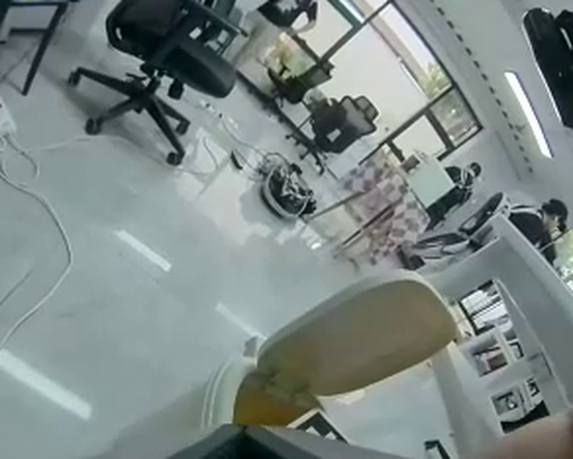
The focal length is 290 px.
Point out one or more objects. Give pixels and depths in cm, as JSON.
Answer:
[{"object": "bin", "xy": [348, 342], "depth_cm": 33.7}]

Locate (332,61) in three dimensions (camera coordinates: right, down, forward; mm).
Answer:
(781, -2710, 4660)

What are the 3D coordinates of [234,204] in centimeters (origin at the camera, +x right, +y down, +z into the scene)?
(-27.8, -13.6, 159.8)

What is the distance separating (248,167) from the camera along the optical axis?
211.8 cm

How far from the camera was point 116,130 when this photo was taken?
1203 millimetres

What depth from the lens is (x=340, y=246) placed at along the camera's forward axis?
2625mm

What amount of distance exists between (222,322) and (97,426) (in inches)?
21.48

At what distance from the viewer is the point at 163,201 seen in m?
1.15

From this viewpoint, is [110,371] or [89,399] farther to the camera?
[110,371]

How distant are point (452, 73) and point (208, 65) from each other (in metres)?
4.89

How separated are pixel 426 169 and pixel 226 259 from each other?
1607 millimetres

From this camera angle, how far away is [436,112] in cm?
484.4

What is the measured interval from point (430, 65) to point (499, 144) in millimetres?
1766

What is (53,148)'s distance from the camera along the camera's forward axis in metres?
0.86

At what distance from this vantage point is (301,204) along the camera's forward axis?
211.3 centimetres

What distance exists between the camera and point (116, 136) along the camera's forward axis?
3.859ft

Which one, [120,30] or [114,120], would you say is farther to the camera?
[114,120]

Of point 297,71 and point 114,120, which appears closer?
point 114,120
